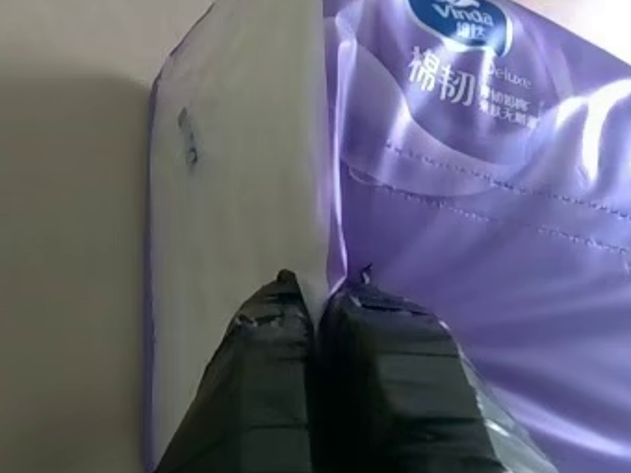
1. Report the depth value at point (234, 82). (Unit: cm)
12.4 cm
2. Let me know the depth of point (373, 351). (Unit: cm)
7.3 cm
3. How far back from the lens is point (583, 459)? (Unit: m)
0.117 m
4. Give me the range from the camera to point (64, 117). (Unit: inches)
6.3 in
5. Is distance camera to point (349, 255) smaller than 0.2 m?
yep
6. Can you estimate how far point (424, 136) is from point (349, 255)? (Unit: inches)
0.9 in
